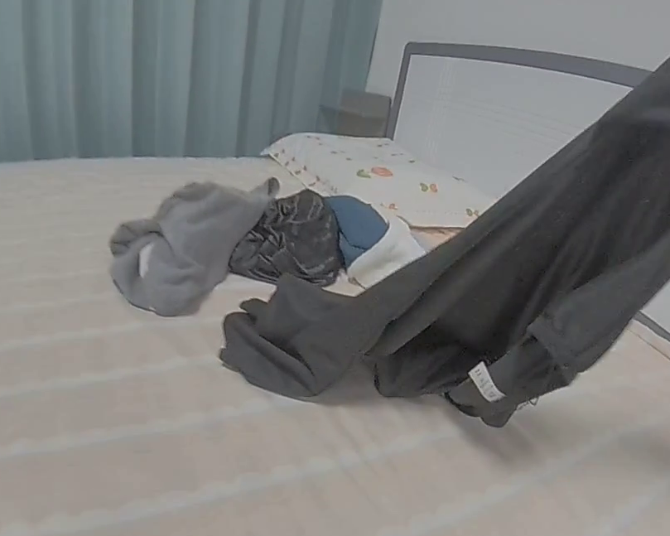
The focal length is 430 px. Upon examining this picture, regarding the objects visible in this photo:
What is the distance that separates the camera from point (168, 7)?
52.57 inches

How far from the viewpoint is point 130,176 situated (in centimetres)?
101.5

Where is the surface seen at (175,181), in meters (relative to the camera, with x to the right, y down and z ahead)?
(-0.379, -0.221, 1.010)

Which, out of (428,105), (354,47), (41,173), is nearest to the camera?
(41,173)

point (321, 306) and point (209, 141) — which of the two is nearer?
point (321, 306)

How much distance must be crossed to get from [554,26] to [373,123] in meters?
0.753

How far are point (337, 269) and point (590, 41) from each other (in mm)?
788

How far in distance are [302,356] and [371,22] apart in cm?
171.5

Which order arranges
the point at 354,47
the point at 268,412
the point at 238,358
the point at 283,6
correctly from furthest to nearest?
the point at 354,47
the point at 283,6
the point at 238,358
the point at 268,412

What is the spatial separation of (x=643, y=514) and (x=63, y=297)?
0.671 meters

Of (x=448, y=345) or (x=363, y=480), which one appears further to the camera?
(x=448, y=345)

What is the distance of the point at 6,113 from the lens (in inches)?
47.94

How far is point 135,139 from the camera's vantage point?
4.797 ft

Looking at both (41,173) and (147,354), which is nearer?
(147,354)

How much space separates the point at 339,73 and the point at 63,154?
112.3cm

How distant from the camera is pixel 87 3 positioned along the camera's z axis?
1210mm

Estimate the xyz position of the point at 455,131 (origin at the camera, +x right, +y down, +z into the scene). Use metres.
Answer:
(0.350, -0.401, 1.254)

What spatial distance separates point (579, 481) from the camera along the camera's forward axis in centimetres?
35.1

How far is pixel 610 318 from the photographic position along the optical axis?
254 millimetres

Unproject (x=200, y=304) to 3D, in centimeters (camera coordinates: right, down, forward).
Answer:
(-16.2, 4.1, 50.0)

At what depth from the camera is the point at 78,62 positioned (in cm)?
127.2

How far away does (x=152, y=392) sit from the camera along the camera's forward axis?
0.347m

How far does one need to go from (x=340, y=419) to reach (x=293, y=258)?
28.1 centimetres
